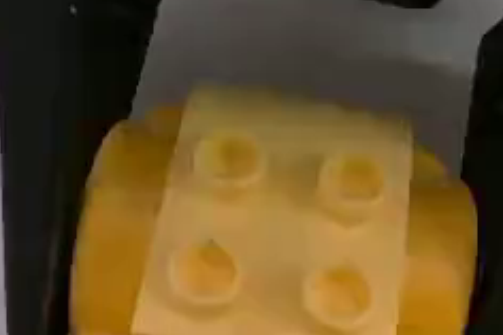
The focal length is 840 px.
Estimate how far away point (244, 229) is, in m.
0.107
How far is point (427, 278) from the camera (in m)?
0.111
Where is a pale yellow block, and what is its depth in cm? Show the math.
Position in the image: (284, 214)
Opposite edges: (160, 207), (404, 248)
Size in the image = sqrt((404 - 160)**2 + (248 - 207)**2) = 247 px
Real size ~ 3.2 cm
Distance from the camera = focal length * real size / size in the image = 840 * 3.2 / 247 = 10.9 cm
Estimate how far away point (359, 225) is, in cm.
10.8
